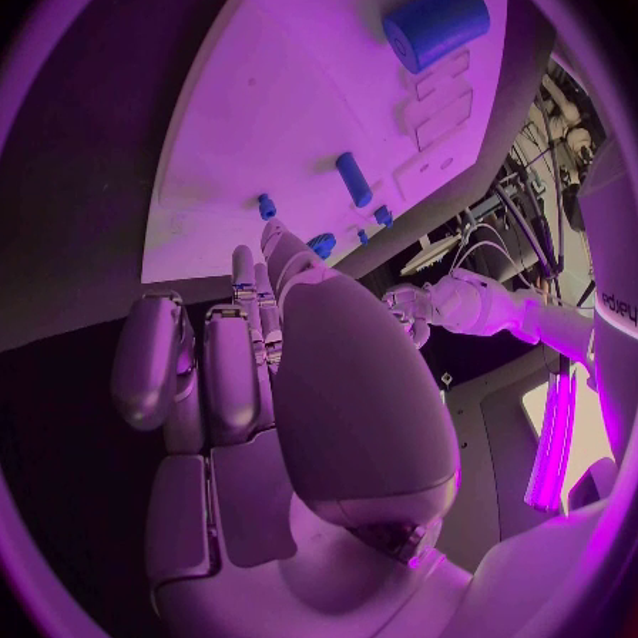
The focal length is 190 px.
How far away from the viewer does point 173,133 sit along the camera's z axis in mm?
65

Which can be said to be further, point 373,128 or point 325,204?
point 325,204

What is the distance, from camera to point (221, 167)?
0.102m

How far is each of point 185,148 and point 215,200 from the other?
47mm

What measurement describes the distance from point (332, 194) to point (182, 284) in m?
0.200

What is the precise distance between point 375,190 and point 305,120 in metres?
0.153

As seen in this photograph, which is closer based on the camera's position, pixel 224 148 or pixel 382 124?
pixel 224 148

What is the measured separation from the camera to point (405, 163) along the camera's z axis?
0.196m

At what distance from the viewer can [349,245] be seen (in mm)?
387

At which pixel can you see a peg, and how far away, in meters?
[353,180], 0.137 meters

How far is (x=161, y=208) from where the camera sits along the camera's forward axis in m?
0.099

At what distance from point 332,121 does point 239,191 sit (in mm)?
84

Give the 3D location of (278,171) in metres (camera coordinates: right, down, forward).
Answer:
(-0.032, -0.094, 0.133)

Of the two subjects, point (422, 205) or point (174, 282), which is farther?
point (422, 205)

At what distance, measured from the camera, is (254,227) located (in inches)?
7.04

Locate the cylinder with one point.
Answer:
(437, 19)

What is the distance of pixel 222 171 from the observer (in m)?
0.106

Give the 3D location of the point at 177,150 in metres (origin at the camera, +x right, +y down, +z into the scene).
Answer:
(-0.079, -0.076, 0.073)

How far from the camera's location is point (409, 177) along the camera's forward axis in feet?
0.733
